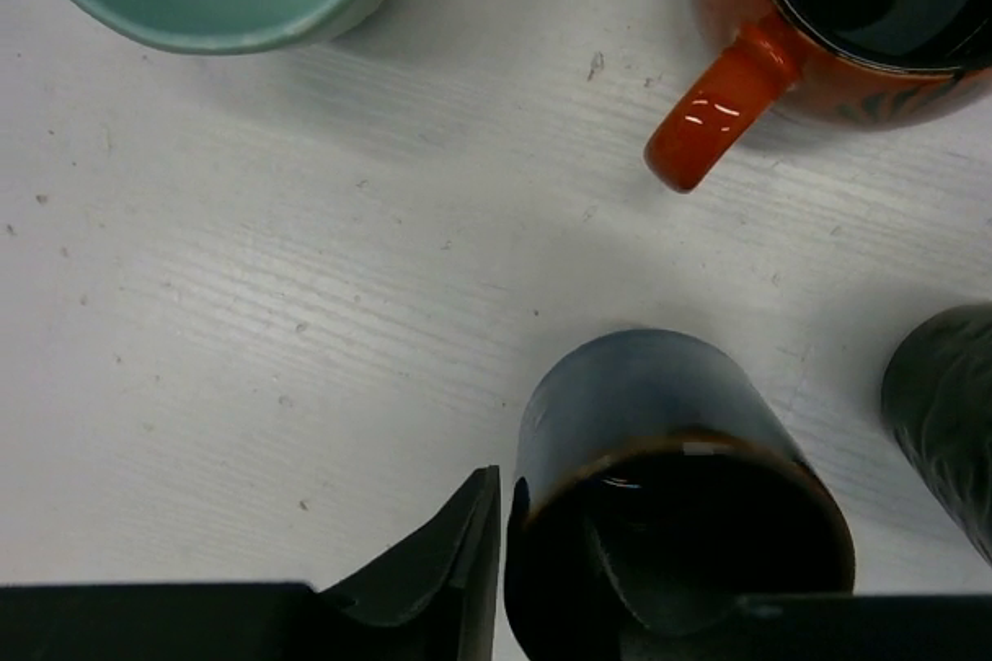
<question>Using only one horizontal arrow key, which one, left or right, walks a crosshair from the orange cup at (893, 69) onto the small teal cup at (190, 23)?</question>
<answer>Left</answer>
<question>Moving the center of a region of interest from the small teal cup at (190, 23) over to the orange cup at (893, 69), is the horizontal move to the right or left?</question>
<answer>Right</answer>
